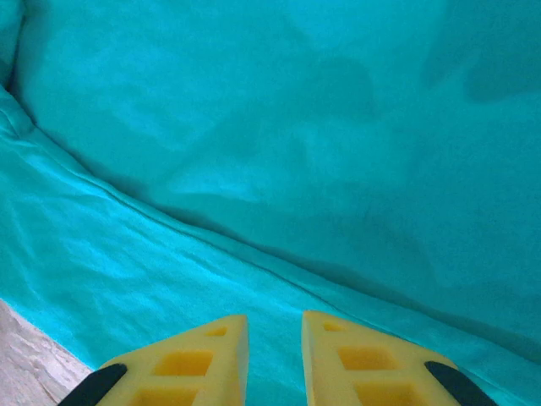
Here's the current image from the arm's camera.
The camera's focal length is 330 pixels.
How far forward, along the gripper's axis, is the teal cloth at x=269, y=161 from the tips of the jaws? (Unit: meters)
approx. 0.061 m
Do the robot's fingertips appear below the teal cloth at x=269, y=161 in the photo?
yes
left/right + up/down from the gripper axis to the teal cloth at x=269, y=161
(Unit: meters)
0.002 m left, 0.030 m up
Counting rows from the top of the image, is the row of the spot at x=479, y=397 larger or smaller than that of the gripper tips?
larger
